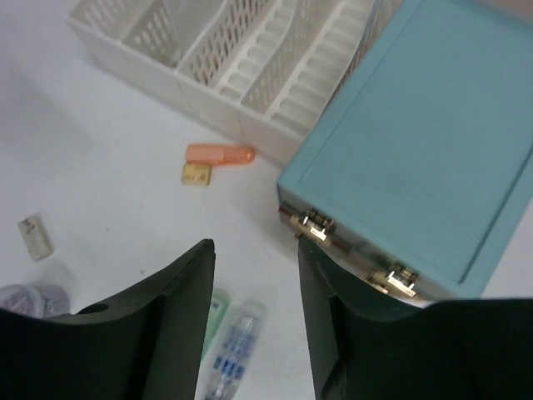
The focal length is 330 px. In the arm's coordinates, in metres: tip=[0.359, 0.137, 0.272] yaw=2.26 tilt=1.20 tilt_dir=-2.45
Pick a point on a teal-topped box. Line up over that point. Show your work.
Teal-topped box: pixel (410, 178)
Going straight down, the gripper lands at: (268, 286)
Offset right in the picture ≈ 0.110 m
Offset up in the picture ≈ 0.065 m
Picture right, in the arm's axes = (cos(yaw), sin(yaw)) = (cos(2.26), sin(2.26)) = (-0.636, 0.772)
Picture up, in the arm's axes = (-sin(yaw), cos(yaw)) = (-0.772, -0.636)
Move = offset right * picture right + offset up * picture up = 0.110 * (-0.636, 0.772) + 0.065 * (-0.772, -0.636) = (-0.120, 0.044) m
Target = tip + move = (0.359, 0.137) + (-0.120, 0.044) = (0.239, 0.181) m
Distance to move = sqrt((-0.120)^2 + 0.044^2) = 0.128 m
Lined up already (within 0.02 m)? 0.128 >= 0.02, so no
